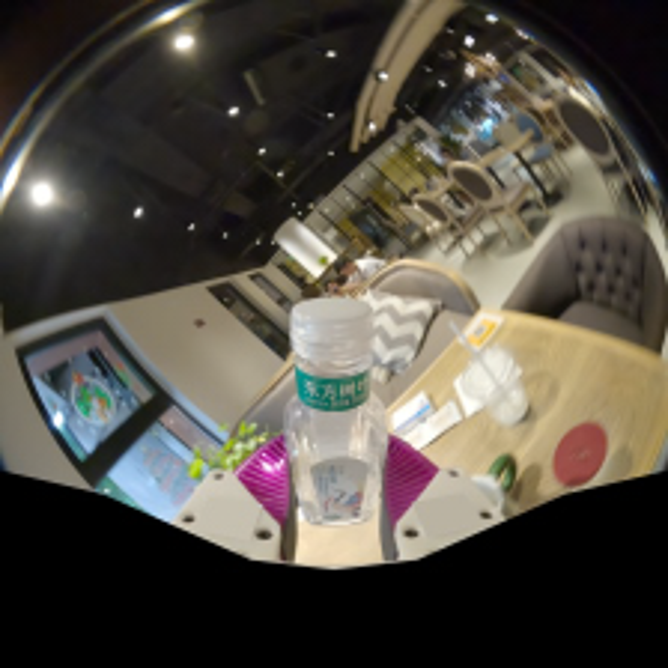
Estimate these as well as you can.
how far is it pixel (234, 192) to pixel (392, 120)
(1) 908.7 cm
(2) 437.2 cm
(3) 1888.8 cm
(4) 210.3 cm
(2) 437.2 cm

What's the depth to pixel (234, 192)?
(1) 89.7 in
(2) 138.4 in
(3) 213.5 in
(2) 138.4 in

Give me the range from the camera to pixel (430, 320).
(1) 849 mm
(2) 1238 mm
(2) 1238 mm

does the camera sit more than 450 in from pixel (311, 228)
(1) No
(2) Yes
(1) No

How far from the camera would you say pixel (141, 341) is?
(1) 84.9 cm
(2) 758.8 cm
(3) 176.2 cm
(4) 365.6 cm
(3) 176.2 cm

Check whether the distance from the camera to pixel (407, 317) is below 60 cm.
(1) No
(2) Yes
(1) No

